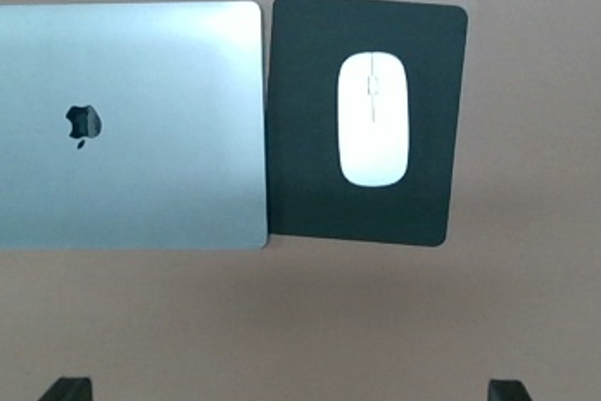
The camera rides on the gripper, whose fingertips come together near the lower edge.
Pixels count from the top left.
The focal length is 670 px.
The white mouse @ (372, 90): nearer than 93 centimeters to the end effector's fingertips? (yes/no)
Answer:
Yes
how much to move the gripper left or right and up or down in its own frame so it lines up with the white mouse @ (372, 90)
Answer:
4.2 centimeters right and 7.0 centimeters up
